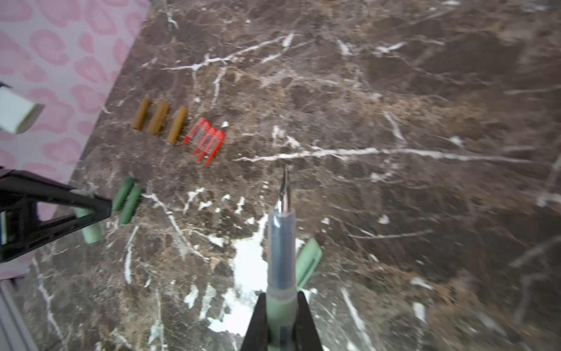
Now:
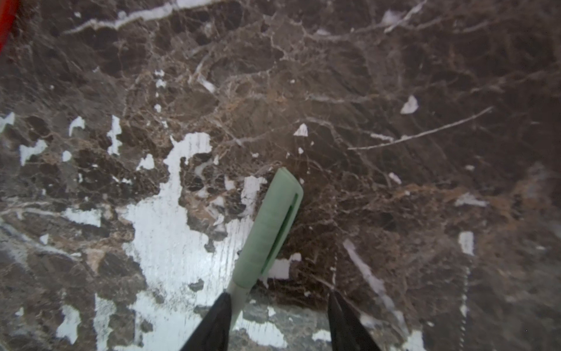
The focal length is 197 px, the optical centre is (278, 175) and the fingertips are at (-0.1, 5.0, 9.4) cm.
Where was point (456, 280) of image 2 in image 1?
[413, 337]
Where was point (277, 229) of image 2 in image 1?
[304, 270]
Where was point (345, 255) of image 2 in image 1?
[341, 297]
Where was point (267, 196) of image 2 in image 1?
[303, 251]
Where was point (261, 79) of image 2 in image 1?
[309, 193]
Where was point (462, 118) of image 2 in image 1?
[413, 232]
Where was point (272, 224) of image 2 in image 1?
[303, 265]
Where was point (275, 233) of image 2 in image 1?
[303, 272]
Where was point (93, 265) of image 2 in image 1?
[212, 266]
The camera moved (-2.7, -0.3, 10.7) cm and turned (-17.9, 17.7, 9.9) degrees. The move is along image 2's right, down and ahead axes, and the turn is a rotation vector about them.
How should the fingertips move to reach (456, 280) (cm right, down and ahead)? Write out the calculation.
In image 1: (413, 337)
Lens distortion: small
Corrected for the turn = (413, 337) rotated by (17.9, -17.7, -9.9) degrees = (338, 226)
Disparity in x = 338 - 456 = -118 px
Pixels from centre = 338 - 278 = 60 px
Depth = (focal length * move right - pixels from centre * move ahead) / disparity = (197 * (-2.7) - 60 * 10.7) / (-118) = (-531.9 - 642) / (-118) = -1173.9 / (-118) = 9.9 cm
Right of the camera ~ 9.0 cm
Down from the camera ~ 5.0 cm
From the fingertips = (right, down, depth) - fingertips = (9.0, 5.0, 9.9) - (-0.1, 5.0, 9.4) = (9.1, 0.0, 0.5) cm
If I closed now, would that point be between the fingertips? no
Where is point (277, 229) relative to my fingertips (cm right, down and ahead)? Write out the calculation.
In image 1: (304, 270)
Lens distortion: small, but non-square pixels can throw off triangulation
Estimated depth ~ 9.7 cm
Right of the camera ~ -0.1 cm
Down from the camera ~ 2.5 cm
From the fingertips = (right, down, depth) - fingertips = (-0.1, 2.5, 9.7) - (-0.1, 5.0, 9.4) = (0.0, -2.5, 0.3) cm
If I closed now, would that point be between the fingertips? no
